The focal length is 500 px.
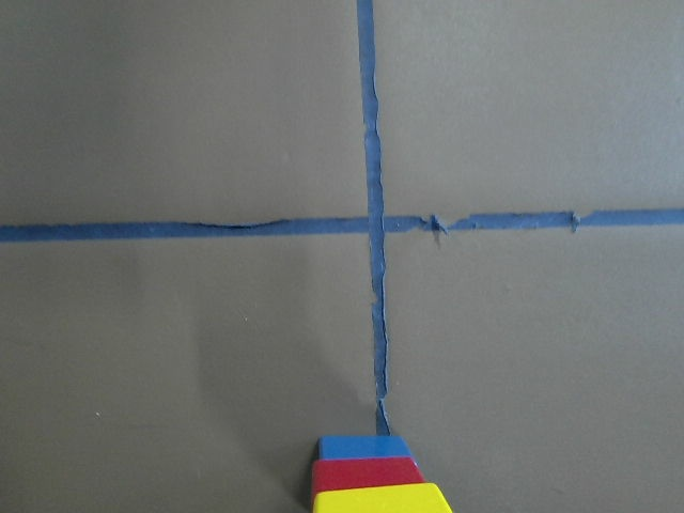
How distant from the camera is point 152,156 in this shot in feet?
0.993

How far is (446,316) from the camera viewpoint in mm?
309

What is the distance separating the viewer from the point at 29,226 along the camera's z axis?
0.295 meters

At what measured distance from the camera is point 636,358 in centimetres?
31.5

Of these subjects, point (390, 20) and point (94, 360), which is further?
point (390, 20)

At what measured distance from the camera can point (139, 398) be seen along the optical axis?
0.294m

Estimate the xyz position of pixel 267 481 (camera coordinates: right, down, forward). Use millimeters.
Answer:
(-44, 132, 295)

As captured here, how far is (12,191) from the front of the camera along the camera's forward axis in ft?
0.971

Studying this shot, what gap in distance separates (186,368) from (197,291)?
4.6cm

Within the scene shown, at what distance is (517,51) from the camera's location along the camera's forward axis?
1.053ft

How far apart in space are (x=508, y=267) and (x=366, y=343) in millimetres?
101

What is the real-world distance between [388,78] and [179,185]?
0.481 feet

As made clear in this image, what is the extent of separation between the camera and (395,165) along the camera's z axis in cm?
31.2

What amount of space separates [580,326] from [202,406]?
239 millimetres

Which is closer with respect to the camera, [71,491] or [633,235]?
[71,491]

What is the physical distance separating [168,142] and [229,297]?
102 mm

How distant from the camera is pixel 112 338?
0.967 feet

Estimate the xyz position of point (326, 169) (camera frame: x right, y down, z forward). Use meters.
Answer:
(-0.010, -0.056, 0.309)

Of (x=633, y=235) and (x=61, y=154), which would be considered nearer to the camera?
(x=61, y=154)

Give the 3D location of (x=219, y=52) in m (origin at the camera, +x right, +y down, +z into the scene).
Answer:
(-0.076, -0.128, 0.309)

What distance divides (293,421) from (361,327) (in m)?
0.070
